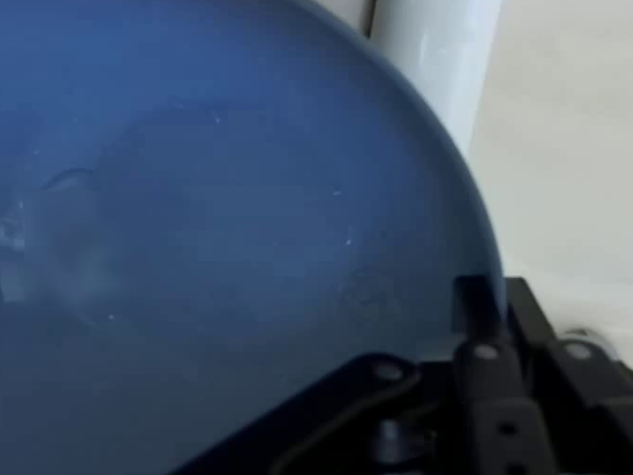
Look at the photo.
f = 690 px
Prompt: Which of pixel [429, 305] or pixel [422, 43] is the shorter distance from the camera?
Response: pixel [429, 305]

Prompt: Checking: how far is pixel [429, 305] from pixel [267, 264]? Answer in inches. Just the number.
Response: 2.1

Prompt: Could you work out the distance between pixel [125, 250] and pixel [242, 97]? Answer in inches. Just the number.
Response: 2.5

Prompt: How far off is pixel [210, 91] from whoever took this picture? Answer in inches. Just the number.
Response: 7.5

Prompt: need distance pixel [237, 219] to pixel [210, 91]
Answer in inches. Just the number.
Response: 1.6

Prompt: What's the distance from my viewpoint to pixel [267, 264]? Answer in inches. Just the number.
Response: 8.4

